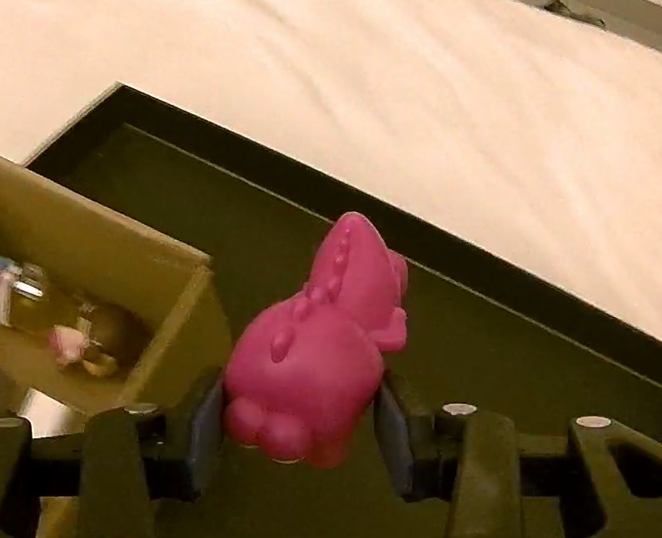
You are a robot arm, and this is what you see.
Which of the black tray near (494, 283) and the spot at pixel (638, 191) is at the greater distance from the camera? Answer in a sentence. For the black tray near (494, 283) versus the spot at pixel (638, 191), the deeper object is the spot at pixel (638, 191).
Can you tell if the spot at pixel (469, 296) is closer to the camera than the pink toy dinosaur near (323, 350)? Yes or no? No.
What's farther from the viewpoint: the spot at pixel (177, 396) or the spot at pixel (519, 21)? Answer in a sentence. Out of the spot at pixel (177, 396) and the spot at pixel (519, 21), the one further from the camera is the spot at pixel (519, 21).
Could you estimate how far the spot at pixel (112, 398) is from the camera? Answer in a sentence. The depth of the spot at pixel (112, 398) is 28.7 centimetres.
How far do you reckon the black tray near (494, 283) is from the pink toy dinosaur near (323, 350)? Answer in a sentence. The distance of the black tray near (494, 283) from the pink toy dinosaur near (323, 350) is about 23.8 centimetres.
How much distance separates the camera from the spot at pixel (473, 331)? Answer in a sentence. The distance between the lens and the spot at pixel (473, 331) is 34.2 centimetres.
